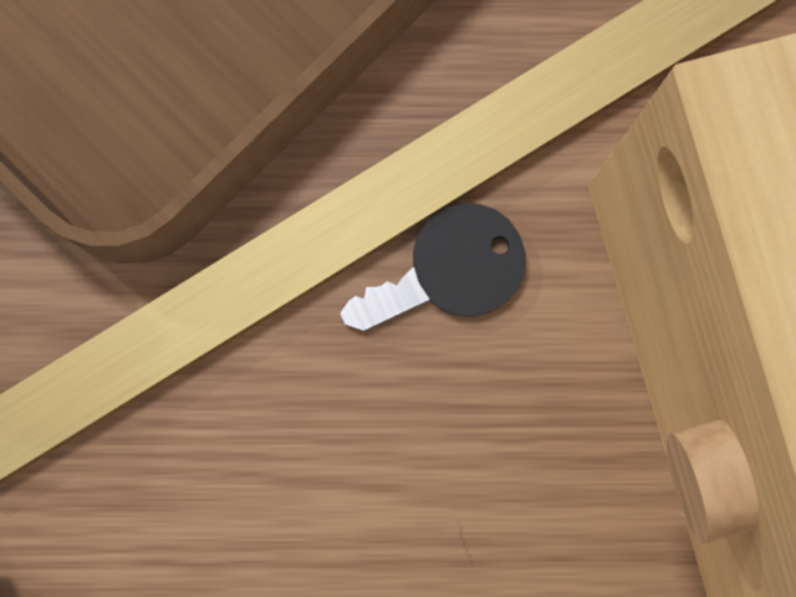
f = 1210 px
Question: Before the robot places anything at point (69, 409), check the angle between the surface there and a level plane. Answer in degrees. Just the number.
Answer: 0

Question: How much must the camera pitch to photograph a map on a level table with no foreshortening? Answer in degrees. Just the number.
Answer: 7

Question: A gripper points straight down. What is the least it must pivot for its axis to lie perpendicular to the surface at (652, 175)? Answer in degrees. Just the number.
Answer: 89

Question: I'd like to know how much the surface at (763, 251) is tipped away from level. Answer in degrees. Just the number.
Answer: 0

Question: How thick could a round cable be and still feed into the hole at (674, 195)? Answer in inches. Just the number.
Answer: 0.7

